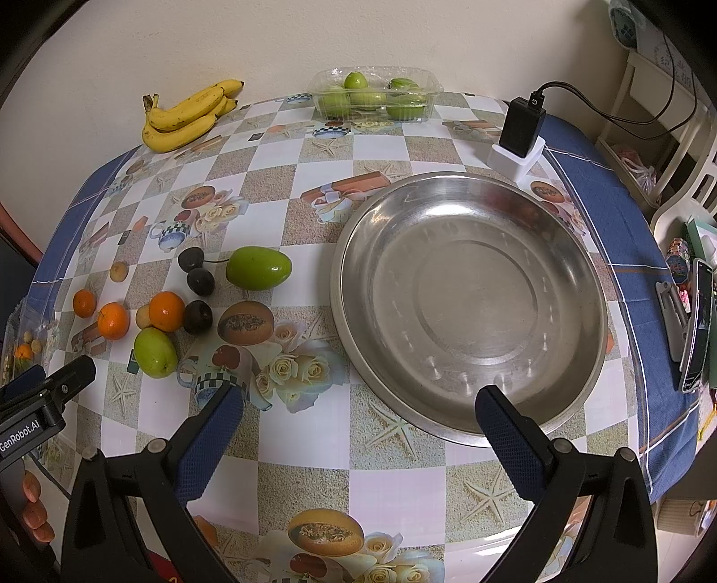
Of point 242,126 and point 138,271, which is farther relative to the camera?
point 242,126

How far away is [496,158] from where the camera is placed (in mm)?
267

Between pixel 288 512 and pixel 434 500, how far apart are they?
103 mm

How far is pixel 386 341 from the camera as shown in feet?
0.654

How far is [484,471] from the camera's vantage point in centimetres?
15.6

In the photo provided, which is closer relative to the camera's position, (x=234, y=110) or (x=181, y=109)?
(x=181, y=109)

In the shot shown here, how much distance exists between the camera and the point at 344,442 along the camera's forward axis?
17.4 centimetres

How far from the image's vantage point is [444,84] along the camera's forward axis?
1.209 feet

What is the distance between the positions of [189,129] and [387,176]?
15.05 inches

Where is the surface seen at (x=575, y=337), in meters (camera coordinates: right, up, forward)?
(0.189, -0.025, 0.182)

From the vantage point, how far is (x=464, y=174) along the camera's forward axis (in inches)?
9.01

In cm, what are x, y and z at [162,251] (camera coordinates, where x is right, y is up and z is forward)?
(-22.9, 6.8, 26.0)

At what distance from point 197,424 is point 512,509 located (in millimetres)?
211

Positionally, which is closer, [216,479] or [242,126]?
[216,479]

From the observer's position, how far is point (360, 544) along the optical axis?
5.45 inches

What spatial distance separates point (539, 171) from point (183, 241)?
463 mm

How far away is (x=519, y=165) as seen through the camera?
0.249 m
